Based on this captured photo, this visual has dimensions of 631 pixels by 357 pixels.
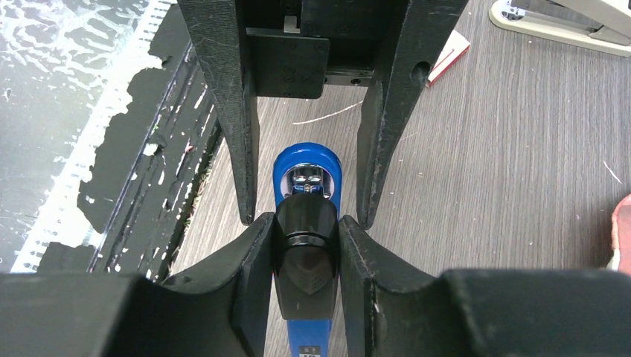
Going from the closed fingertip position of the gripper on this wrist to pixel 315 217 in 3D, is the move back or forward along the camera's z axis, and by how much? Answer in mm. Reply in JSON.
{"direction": "back", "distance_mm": 22}

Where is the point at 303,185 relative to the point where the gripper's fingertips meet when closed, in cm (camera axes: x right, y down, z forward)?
(-0.1, -1.6, 1.5)

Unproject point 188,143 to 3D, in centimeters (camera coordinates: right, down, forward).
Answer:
(-12.2, -3.8, 31.9)

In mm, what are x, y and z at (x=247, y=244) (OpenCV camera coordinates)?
(-21, 20, 104)

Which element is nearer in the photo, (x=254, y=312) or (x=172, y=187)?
(x=254, y=312)

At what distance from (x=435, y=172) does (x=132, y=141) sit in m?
0.298

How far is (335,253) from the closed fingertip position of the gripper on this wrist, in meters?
0.028

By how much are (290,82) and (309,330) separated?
0.126m

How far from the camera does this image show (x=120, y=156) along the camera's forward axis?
31.2 centimetres

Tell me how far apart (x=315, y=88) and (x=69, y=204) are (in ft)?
0.881

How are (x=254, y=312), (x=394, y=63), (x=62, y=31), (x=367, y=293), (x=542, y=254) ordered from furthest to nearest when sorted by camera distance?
1. (x=62, y=31)
2. (x=542, y=254)
3. (x=394, y=63)
4. (x=254, y=312)
5. (x=367, y=293)

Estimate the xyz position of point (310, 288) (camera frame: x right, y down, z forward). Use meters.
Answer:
(0.000, 0.042, 0.129)

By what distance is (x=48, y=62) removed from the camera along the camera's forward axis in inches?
13.57

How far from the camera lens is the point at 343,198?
30.2 centimetres

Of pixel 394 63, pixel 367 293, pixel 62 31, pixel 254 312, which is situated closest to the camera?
pixel 367 293

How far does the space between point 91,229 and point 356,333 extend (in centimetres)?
29.3

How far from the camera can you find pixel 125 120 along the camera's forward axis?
0.323 metres

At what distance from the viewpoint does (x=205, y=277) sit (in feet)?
0.247

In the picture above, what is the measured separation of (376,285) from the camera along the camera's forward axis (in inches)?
2.68

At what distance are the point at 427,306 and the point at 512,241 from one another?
0.979 ft

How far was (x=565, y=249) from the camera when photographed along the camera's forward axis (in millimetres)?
286

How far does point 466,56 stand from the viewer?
1.141 ft

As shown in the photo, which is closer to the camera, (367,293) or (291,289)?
(367,293)

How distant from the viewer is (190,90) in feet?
1.110

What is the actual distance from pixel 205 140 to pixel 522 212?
0.311 m

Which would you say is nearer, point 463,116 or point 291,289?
point 291,289

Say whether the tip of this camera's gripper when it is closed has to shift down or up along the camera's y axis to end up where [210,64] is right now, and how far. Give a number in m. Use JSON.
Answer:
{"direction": "up", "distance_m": 0.064}
